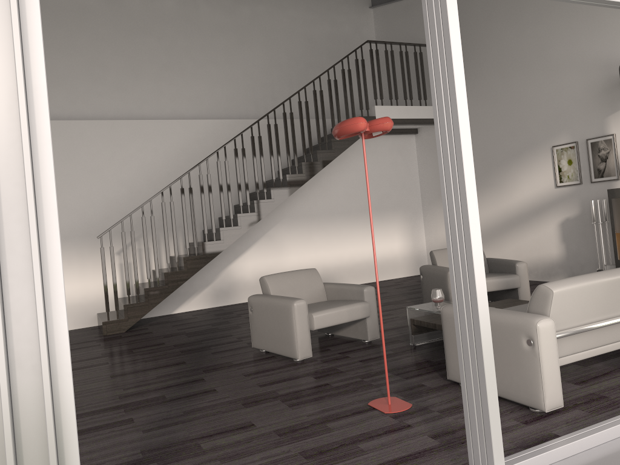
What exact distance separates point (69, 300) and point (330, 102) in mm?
4869

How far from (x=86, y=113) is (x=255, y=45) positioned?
3.34 meters

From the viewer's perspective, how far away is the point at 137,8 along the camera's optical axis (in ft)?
30.4

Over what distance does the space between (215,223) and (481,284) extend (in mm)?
6802

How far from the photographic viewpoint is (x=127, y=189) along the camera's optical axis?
317 inches

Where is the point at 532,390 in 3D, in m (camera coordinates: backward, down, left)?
(-2.98, 1.00, -1.24)

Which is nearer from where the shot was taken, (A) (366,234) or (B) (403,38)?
(A) (366,234)

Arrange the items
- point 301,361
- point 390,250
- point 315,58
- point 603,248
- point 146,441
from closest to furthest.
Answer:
point 146,441 < point 301,361 < point 603,248 < point 390,250 < point 315,58

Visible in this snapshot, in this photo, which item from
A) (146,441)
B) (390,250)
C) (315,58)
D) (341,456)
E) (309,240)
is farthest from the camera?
(315,58)

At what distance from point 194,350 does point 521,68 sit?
610 cm

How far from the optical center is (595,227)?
657cm

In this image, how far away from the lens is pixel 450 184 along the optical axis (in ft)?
7.33

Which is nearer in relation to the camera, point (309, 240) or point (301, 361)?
point (301, 361)

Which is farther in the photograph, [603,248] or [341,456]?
[603,248]

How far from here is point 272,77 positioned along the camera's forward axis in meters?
10.3

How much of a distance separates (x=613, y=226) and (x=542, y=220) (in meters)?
1.67

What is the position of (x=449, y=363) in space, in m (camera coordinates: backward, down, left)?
(-3.61, 1.02, -0.94)

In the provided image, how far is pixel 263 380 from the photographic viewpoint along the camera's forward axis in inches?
164

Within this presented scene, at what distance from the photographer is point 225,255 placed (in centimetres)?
863

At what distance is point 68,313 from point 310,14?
23.3 ft

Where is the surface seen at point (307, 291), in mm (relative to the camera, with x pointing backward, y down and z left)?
(-5371, 799, 27)

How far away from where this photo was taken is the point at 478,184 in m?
8.93

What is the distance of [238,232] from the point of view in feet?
25.3
